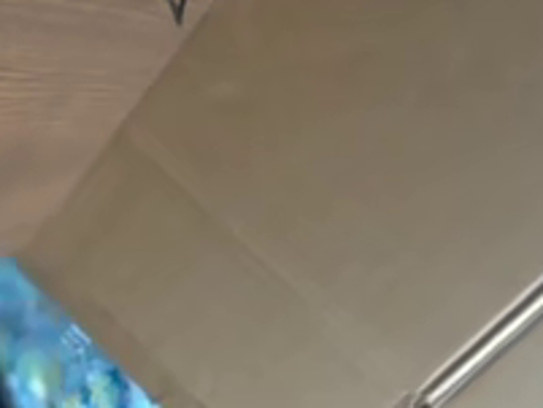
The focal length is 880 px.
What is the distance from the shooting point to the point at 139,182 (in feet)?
3.197

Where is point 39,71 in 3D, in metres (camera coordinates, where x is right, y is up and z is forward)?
(-0.188, 0.108, 0.700)

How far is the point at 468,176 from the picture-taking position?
2.949ft

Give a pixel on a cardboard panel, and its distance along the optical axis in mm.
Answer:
(493, 104), 888 mm

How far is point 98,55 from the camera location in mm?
776

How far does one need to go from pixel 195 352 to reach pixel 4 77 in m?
0.436

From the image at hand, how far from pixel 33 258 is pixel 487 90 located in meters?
0.516

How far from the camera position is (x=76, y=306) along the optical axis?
1.007 m

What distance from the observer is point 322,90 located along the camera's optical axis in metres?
0.922

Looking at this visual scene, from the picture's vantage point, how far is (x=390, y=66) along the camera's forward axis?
906mm

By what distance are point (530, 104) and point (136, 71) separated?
36.7 cm

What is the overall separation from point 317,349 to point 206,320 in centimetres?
12.3

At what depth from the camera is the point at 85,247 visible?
997mm

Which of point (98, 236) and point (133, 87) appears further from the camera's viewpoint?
point (98, 236)

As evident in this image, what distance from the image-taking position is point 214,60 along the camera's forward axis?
0.943 metres

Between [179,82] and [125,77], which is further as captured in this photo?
[179,82]

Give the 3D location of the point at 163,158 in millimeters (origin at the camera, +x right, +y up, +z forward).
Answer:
(-120, 50, 965)
